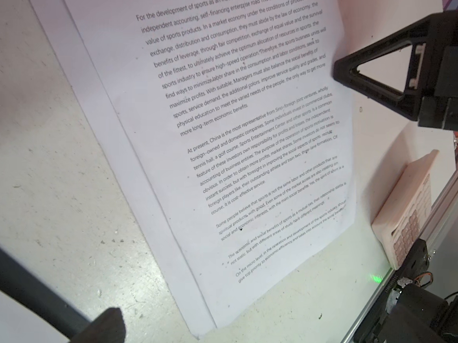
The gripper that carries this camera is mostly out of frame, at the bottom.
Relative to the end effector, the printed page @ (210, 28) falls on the left.
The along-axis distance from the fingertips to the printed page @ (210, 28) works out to 5.9 inches.
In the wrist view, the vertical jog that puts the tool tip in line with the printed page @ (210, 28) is 3.6 inches up.
